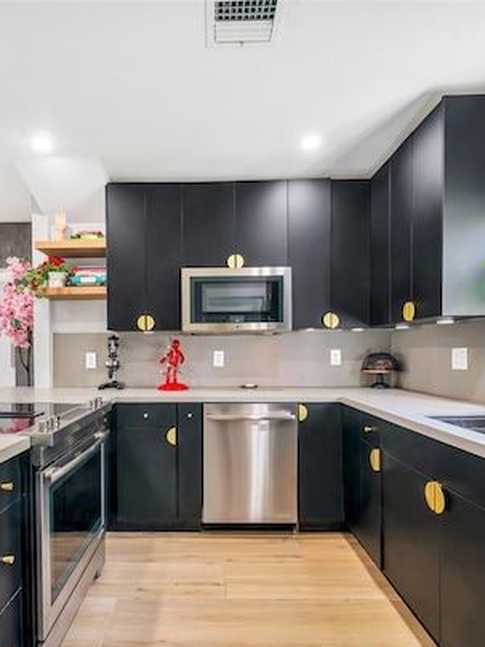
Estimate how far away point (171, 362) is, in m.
2.883
